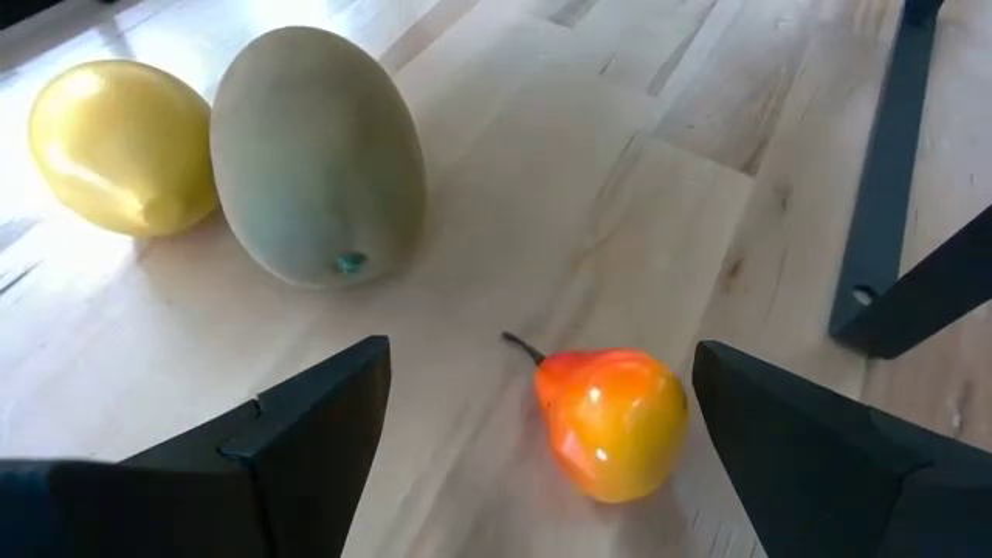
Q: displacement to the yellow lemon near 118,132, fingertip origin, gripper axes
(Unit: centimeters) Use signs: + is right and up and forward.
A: -10, 5, 3
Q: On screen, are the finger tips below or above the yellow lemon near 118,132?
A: below
